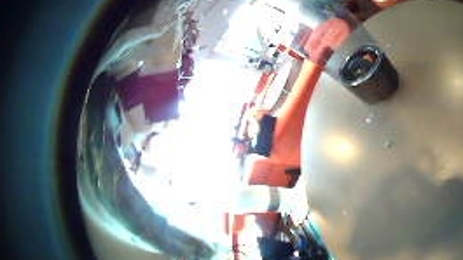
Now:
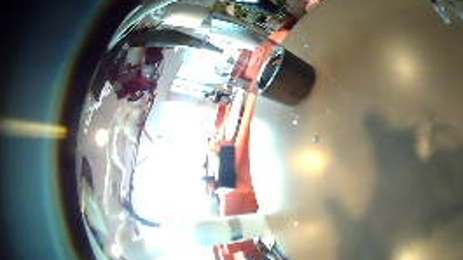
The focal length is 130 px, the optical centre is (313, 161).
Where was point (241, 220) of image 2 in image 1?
[281, 194]
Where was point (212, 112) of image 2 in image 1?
[254, 78]
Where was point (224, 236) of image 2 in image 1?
[262, 205]
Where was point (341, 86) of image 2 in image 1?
[424, 105]
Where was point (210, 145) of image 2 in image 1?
[252, 112]
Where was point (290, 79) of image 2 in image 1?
[380, 81]
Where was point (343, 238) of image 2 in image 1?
[388, 235]
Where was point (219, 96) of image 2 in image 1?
[263, 64]
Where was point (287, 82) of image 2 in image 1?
[376, 84]
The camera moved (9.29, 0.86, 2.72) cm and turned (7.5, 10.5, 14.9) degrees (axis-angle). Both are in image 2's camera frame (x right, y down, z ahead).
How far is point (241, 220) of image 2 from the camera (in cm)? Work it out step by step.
In image 1: (281, 194)
Lens distortion: too large to triangulate
Depth ≈ 40.2 cm
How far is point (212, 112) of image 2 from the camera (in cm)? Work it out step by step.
In image 1: (254, 78)
Lens distortion: too large to triangulate
Depth ≈ 361.1 cm
